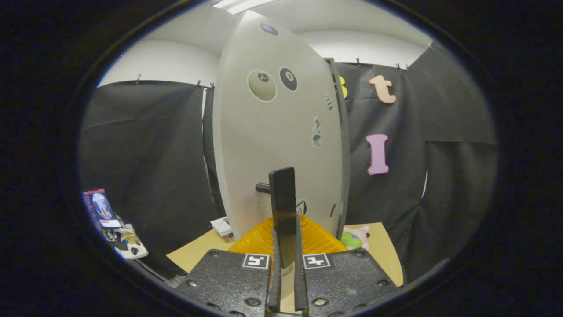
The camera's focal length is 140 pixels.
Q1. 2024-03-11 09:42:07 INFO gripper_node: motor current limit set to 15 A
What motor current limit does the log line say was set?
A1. The log line says the motor current limit was set to 15 A.

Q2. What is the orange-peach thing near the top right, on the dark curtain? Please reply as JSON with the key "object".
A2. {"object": "letter t"}

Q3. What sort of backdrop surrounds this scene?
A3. Dark curtains in an indoor room

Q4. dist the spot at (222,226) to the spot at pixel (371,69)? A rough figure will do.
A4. 64 inches

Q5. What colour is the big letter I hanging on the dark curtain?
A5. The letter I is a pinkish purple.

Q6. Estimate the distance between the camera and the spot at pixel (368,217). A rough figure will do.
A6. 34 inches

